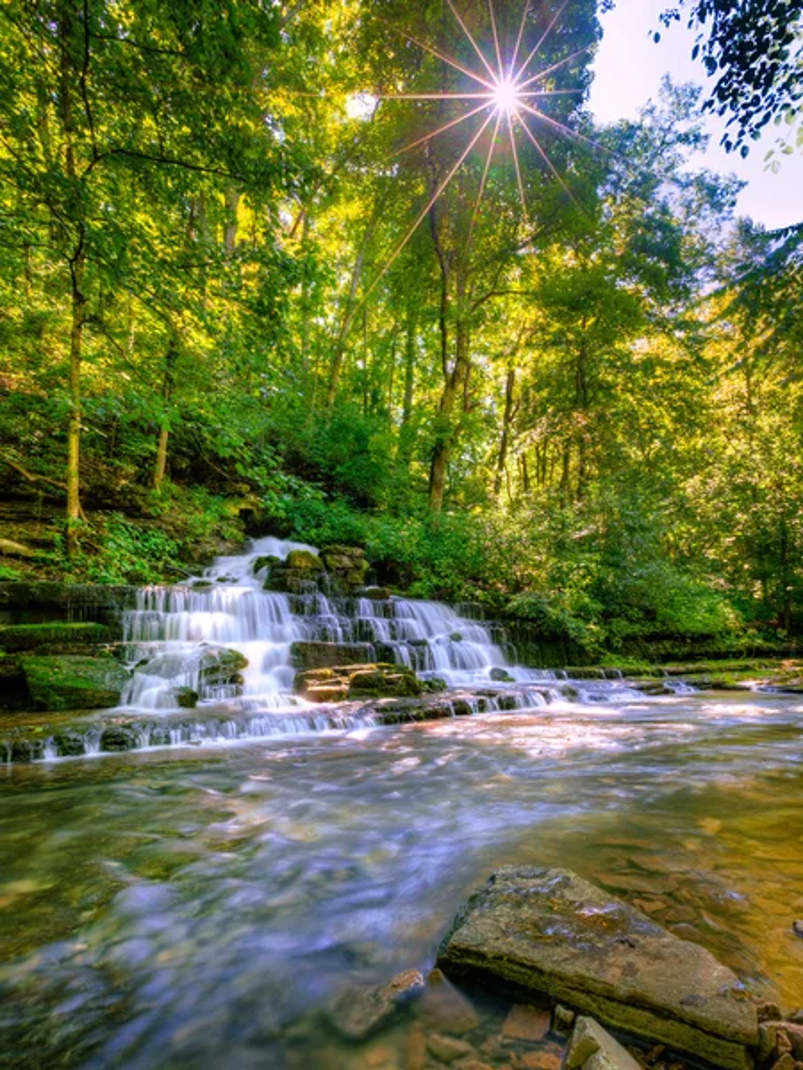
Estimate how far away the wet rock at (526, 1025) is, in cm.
160.7
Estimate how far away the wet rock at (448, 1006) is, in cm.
172.0
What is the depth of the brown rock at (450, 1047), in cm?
155.0
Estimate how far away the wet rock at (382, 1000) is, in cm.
178.9
